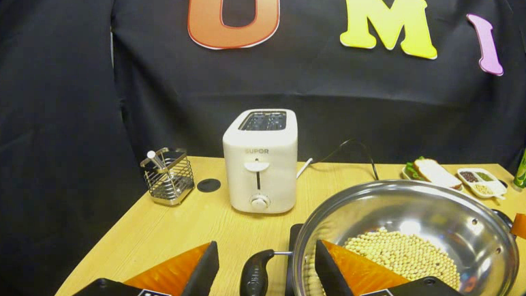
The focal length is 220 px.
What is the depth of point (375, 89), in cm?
55.2
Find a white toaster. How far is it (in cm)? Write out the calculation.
Position in the image: (260, 138)
Edge pixels: (225, 161), (296, 161)
Apparent size = 296 - 225 = 71 px
Actual size ≈ 10.8 cm
Distance = focal length × actual size / apparent size = 220 × 10.8 / 71 = 33.5 cm
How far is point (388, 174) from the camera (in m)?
0.496
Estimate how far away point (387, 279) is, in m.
0.083
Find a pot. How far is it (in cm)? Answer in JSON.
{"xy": [414, 207], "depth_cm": 24.7}
